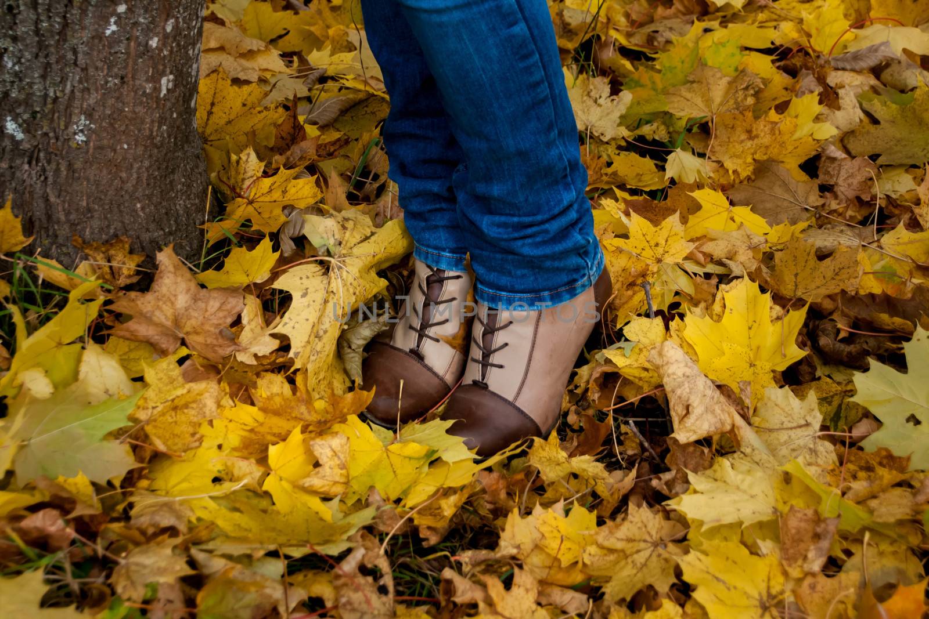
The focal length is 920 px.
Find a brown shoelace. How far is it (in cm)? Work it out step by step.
Position in the image: (432, 301)
Edges: (416, 352), (441, 269)
Size in pixels = √((441 − 416)² + (352 − 269)²) = 87 px
Physical size ≈ 8.2 cm
Depth = focal length × physical size ÷ size in pixels = 920 × 8.2 ÷ 87 = 86.7 cm
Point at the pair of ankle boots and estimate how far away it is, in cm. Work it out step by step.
Position in the image: (481, 360)
Edges: (362, 373), (582, 347)
Size in pixels = √((582 − 362)² + (373 − 347)²) = 222 px
Physical size ≈ 20.6 cm
Depth = focal length × physical size ÷ size in pixels = 920 × 20.6 ÷ 222 = 85.4 cm
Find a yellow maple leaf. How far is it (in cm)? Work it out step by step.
Position in the image: (334, 299)
Edges: (297, 366), (392, 221)
Size in pixels = √((392 − 297)² + (366 − 221)²) = 173 px
Physical size ≈ 16.0 cm
Depth = focal length × physical size ÷ size in pixels = 920 × 16.0 ÷ 173 = 85.1 cm
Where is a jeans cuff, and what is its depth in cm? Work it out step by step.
Position in the image: (542, 297)
Edges: (478, 301), (599, 275)
Size in pixels = √((599 − 478)² + (301 − 275)²) = 124 px
Physical size ≈ 11.1 cm
Depth = focal length × physical size ÷ size in pixels = 920 × 11.1 ÷ 124 = 82.4 cm
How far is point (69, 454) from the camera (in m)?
0.680
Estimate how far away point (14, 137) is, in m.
0.781
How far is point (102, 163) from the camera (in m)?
0.813
